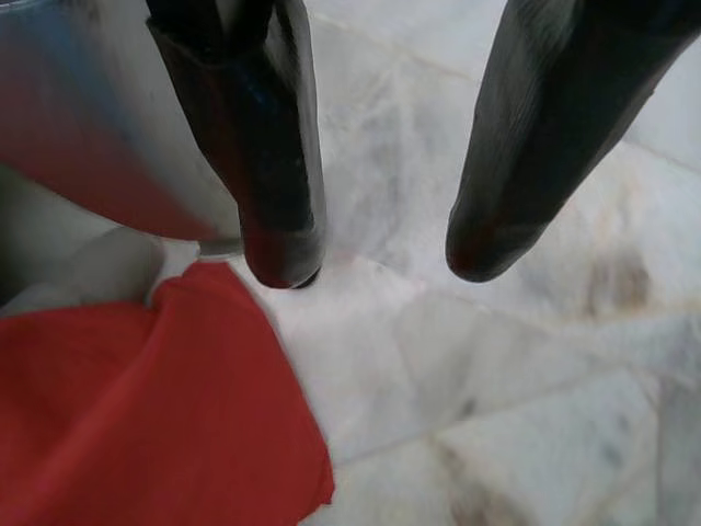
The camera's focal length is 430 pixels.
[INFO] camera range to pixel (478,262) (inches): 3.6
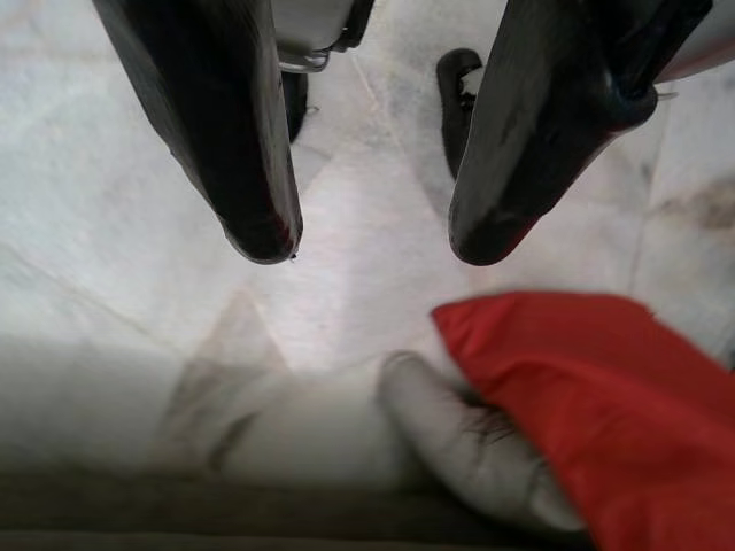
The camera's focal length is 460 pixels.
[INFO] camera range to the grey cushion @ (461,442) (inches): 22.4
